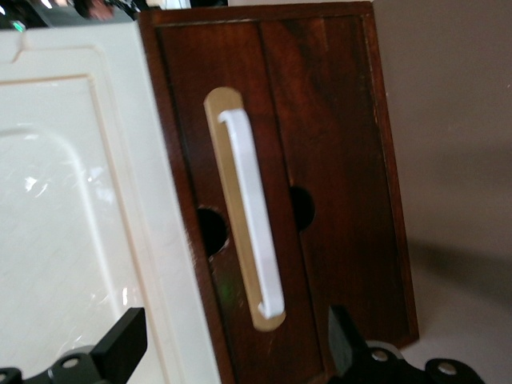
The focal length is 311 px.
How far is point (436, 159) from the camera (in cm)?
24.2
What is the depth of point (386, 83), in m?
0.28
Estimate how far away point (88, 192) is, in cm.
22.4
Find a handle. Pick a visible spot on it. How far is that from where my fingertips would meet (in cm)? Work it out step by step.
Where the fingertips would meet: at (235, 295), depth ≈ 16.3 cm
Handle: at (254, 224), depth ≈ 22.7 cm
Forward = object depth - fingertip depth = 22.7 - 16.3 = 6.4 cm
Right of the fingertips ≈ 1.0 cm
Down from the fingertips ≈ -3.1 cm
Straight-line distance = √(forward² + right² + down²) = √(6.4² + 1.0² + (-3.1)²) = 7.2 cm
